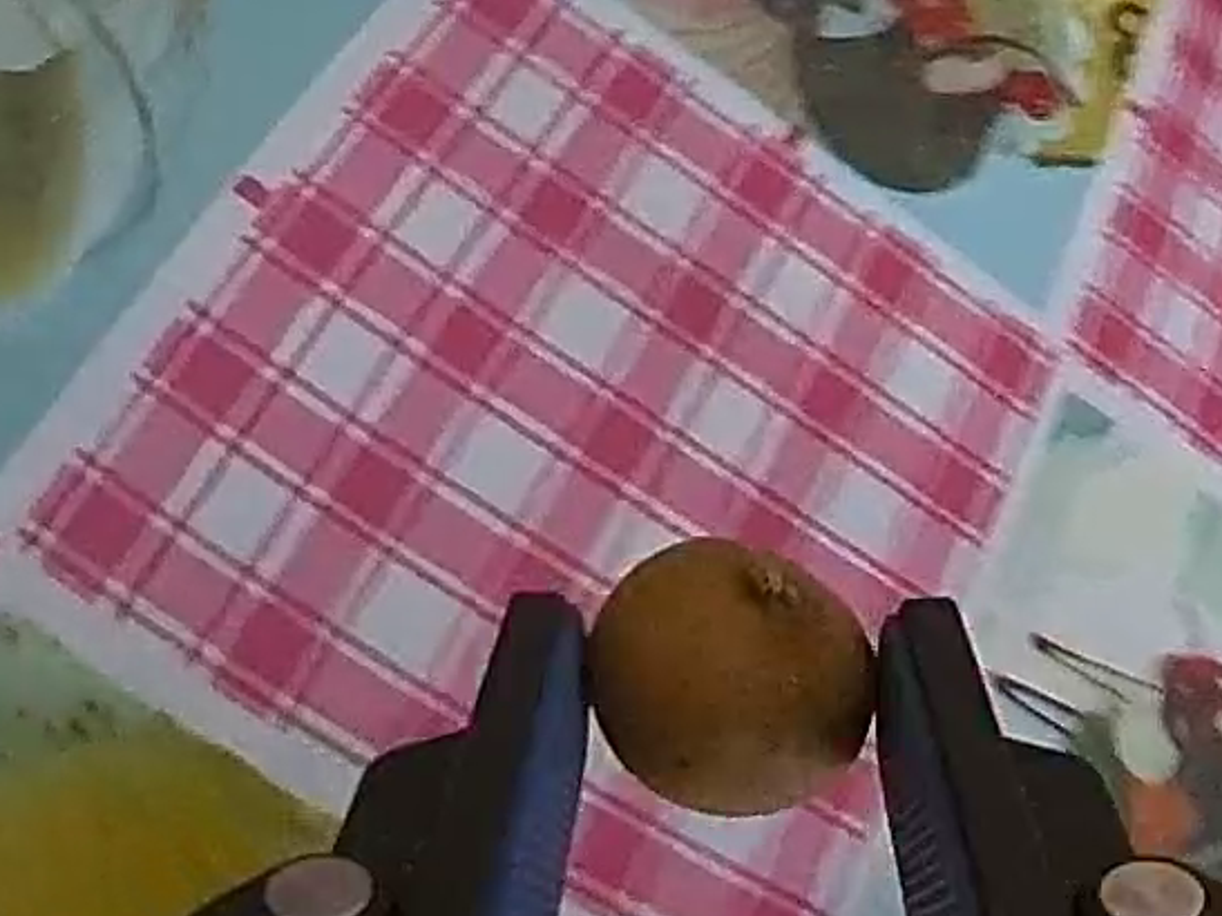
Can I get the width of the brown fruit seen at [733, 680]?
[A] 14 mm [B] 47 mm [C] 26 mm
C
